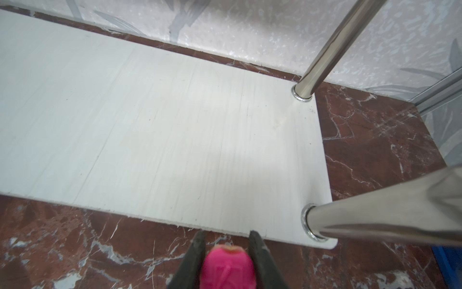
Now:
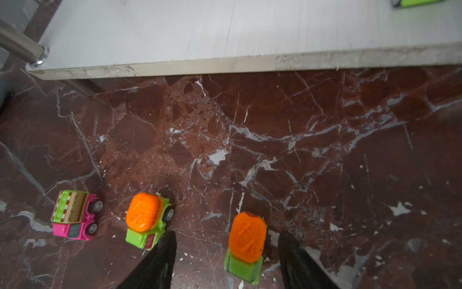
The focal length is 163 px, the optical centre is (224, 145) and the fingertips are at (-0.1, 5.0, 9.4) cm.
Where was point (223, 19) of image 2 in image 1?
[89, 155]
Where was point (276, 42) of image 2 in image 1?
[129, 199]
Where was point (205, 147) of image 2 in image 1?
[53, 269]
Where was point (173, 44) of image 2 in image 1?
[22, 168]
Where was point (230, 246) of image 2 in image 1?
out of view
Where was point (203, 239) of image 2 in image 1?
out of view
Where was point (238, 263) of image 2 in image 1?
out of view
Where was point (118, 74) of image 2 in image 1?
out of view
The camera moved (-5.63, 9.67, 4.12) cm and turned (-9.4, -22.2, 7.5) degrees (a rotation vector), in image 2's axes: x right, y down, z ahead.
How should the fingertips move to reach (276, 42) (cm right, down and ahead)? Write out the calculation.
Same point in image 1: (129, 199)
Lens distortion: small
With the camera's turn undone = (129, 199) rotated by (9.4, 22.2, -7.5) degrees = (208, 172)
Shift in y = 172 - 42 = 130 px
Pixels from centre = 172 - 145 = 27 px
Depth = (focal length × move down - pixels from centre × move ahead) / shift = (163 × 9.67 - 27 × 4.12) / 130 = (1576.21 - 111.24) / 130 = 1464.97 / 130 = 11.3 cm
Right of the camera ≈ 3.6 cm
Down from the camera ≈ -6.7 cm
Offset = (right, down, depth) - fingertips = (3.6, -6.7, 11.3) - (-0.1, 5.0, 9.4) = (3.7, -11.7, 1.9) cm
Between the fingers? no
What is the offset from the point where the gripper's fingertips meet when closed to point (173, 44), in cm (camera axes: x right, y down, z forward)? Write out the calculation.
Same point in image 1: (22, 168)
Lens distortion: small
With the camera's turn undone = (22, 168) rotated by (9.4, 22.2, -7.5) degrees = (137, 153)
Shift in y = 153 - 44 = 109 px
Pixels from centre = 153 - 145 = 8 px
Depth = (focal length × move down - pixels from centre × move ahead) / shift = (163 × 9.67 - 8 × 4.12) / 109 = (1576.21 - 32.96) / 109 = 1543.25 / 109 = 14.2 cm
Right of the camera ≈ -4.5 cm
Down from the camera ≈ -8.3 cm
Offset = (right, down, depth) - fingertips = (-4.5, -8.3, 14.2) - (-0.1, 5.0, 9.4) = (-4.4, -13.3, 4.8) cm
Between the fingers? no
